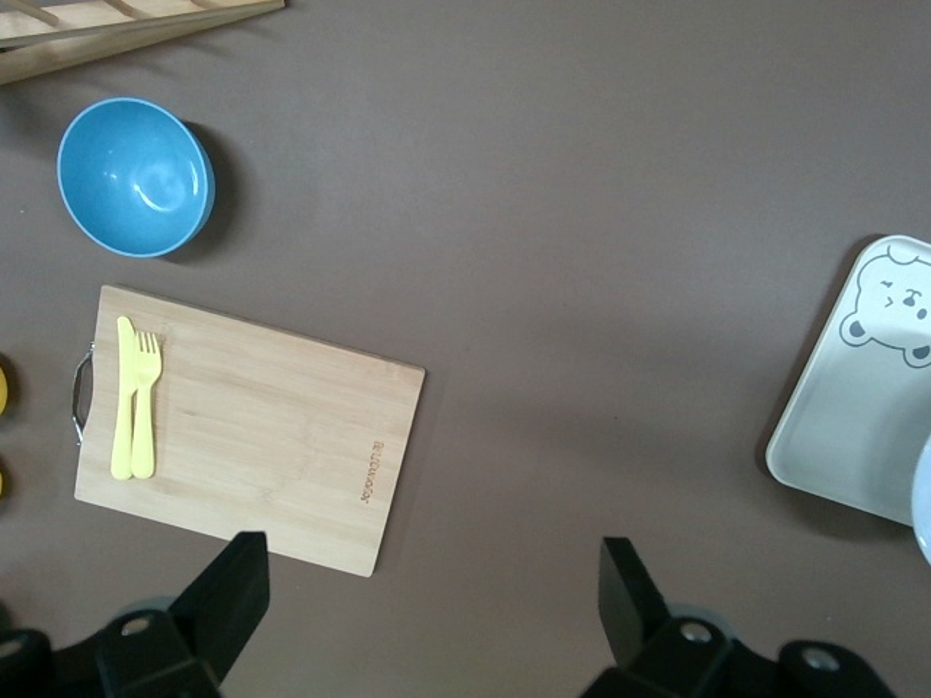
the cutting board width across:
32.4 cm
